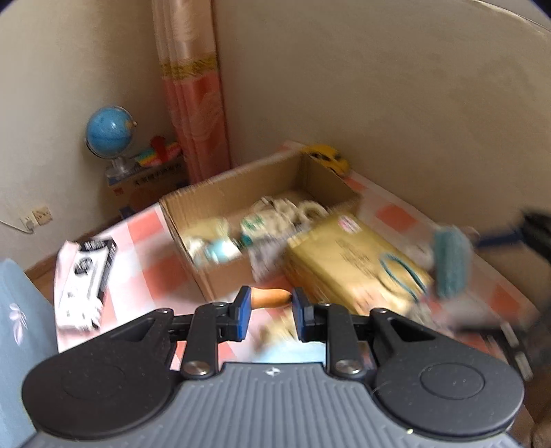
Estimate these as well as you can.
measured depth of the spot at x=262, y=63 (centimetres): 54.3
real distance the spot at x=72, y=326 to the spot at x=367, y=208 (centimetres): 46.3
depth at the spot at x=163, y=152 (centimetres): 96.9
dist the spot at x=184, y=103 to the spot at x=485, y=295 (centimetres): 88.8
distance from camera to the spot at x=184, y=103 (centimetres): 71.3
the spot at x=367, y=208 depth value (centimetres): 39.4
